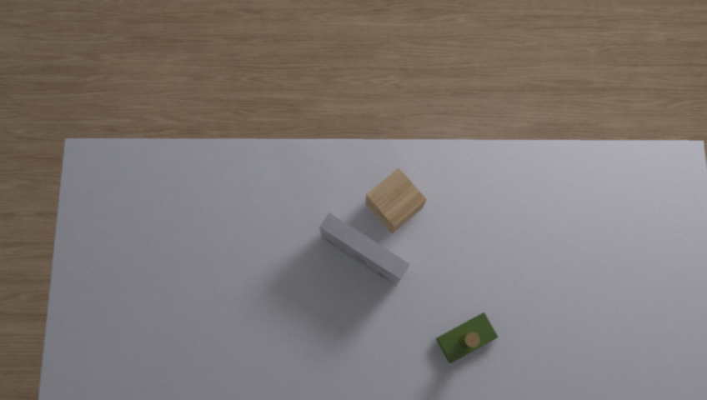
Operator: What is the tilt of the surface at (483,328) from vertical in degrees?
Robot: 90°
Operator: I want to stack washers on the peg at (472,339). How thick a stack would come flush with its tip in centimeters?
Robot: 5.1 cm
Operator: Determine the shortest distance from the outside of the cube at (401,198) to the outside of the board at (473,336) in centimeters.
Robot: 14.9 cm
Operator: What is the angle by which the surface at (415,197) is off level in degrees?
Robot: 0°
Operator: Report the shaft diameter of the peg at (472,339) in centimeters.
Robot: 1.8 cm
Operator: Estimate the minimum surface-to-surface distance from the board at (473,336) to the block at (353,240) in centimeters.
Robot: 8.5 cm
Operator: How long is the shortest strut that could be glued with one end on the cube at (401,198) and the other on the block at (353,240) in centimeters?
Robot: 3.5 cm
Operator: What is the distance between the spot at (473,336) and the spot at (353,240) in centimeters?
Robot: 18.7 cm
